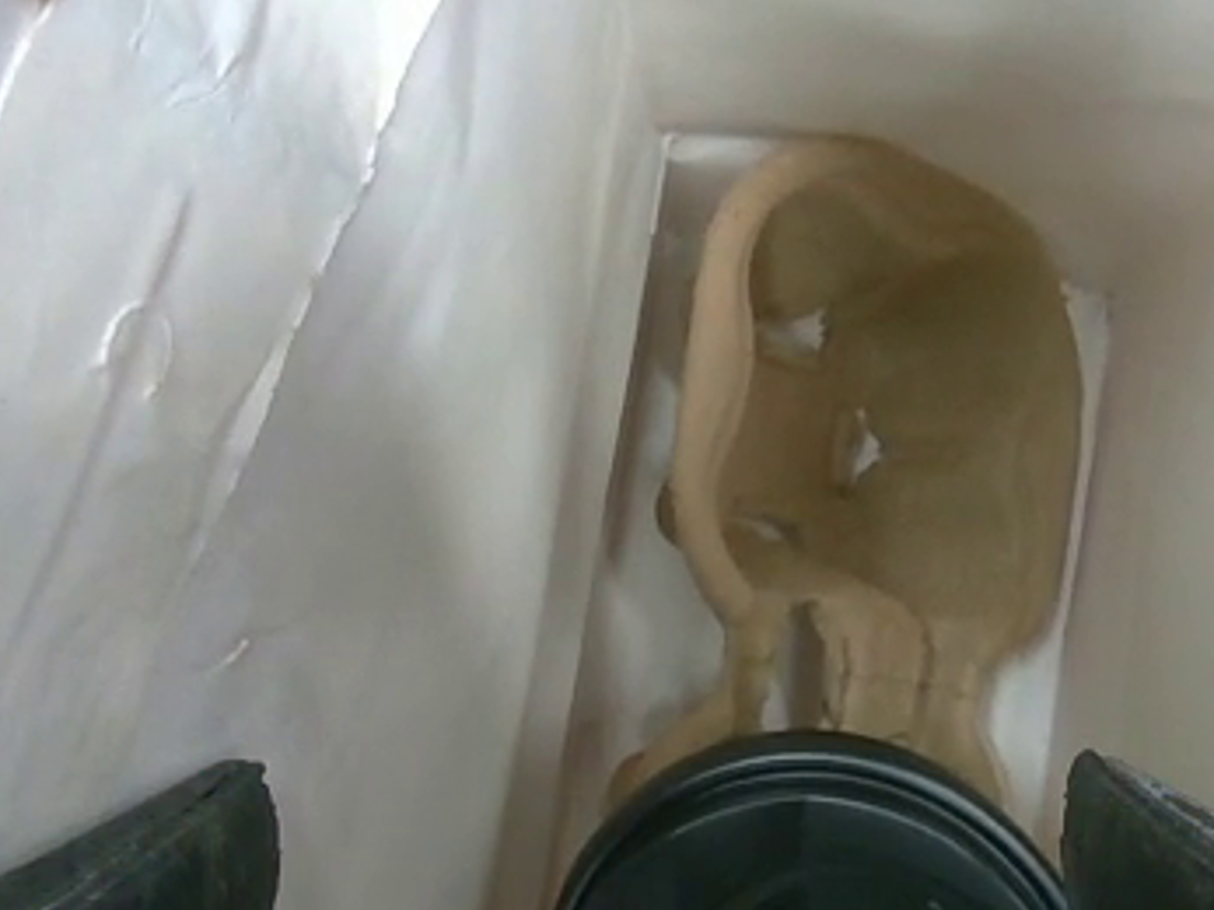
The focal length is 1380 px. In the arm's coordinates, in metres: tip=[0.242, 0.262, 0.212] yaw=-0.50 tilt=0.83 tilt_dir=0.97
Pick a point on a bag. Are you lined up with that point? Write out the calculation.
Bag: at (183, 400)
Where the gripper would land, going straight down: (602, 679)
Offset right in the image: about -0.045 m
Offset up in the image: about 0.039 m
Image right, in the arm's axes = (cos(yaw), sin(yaw)) = (cos(-0.50), sin(-0.50)) = (0.878, -0.479)
Image up, in the arm's axes = (-sin(yaw), cos(yaw)) = (0.479, 0.878)
Move = offset right * image right + offset up * image up = -0.045 * (0.878, -0.479) + 0.039 * (0.479, 0.878) = (-0.021, 0.056) m
Goal = tip + move = (0.242, 0.262) + (-0.021, 0.056) = (0.221, 0.318) m
Distance to move = sqrt((-0.021)^2 + 0.056^2) = 0.060 m
Lined up (within 0.02 m)? 0.060 >= 0.02, so no
